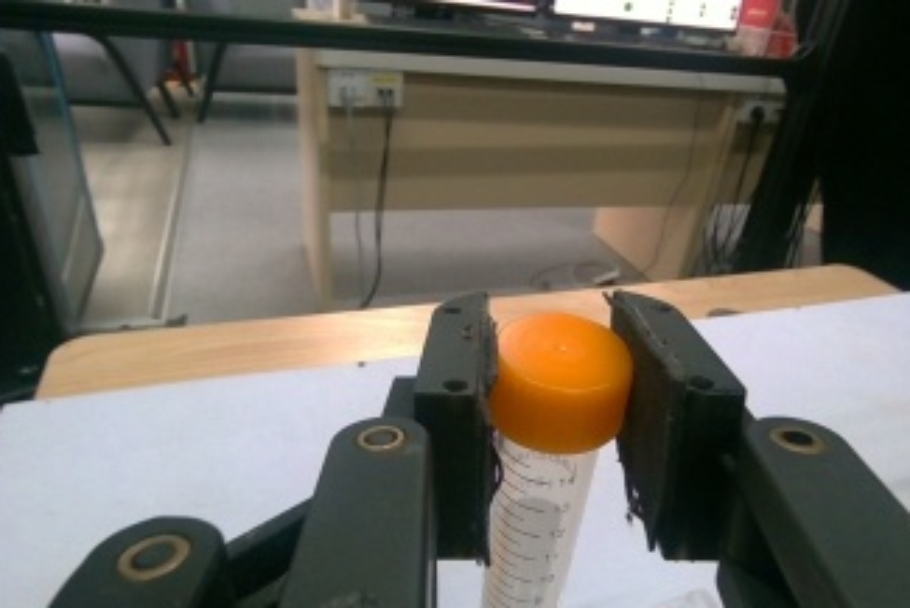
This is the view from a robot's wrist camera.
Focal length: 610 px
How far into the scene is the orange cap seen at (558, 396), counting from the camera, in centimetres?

About 8.7 cm from the camera.

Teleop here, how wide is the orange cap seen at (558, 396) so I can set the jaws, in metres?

About 0.019 m, judging by the image.

